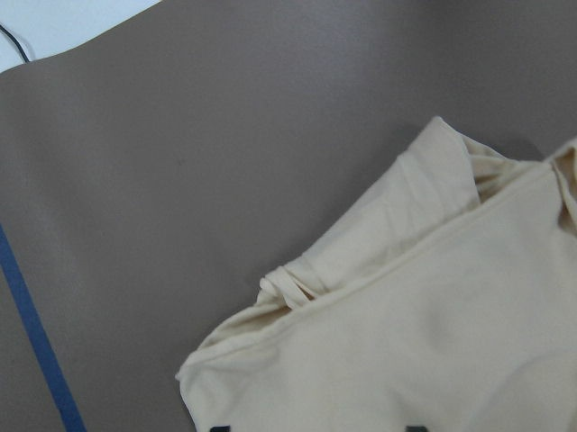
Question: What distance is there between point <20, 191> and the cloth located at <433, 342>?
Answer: About 0.264 meters

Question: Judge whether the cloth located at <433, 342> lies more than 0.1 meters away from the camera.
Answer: Yes

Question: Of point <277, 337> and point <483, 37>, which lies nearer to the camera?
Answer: Point <277, 337>

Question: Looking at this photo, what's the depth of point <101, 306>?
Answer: About 0.244 meters

